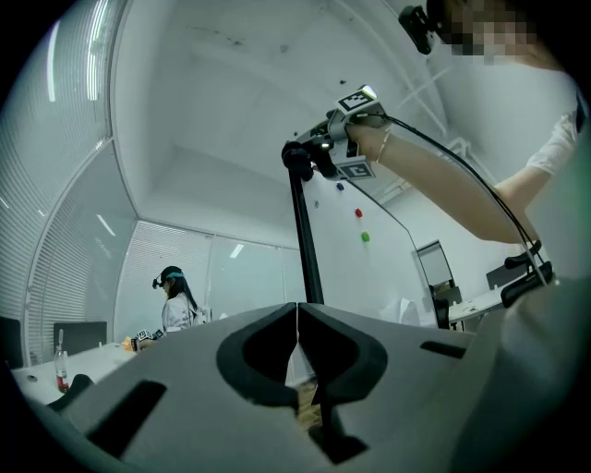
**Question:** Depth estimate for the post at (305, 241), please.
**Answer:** Approximately 0.7 ft.

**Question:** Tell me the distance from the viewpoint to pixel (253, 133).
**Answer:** Approximately 6.3 ft.

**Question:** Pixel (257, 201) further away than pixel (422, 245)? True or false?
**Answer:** True.

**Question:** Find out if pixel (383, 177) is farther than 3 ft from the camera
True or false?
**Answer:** True.

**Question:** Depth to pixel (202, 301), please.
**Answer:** Approximately 5.0 ft.

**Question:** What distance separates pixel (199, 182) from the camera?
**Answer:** Approximately 6.6 ft.

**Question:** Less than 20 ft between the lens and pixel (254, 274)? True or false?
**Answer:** True.

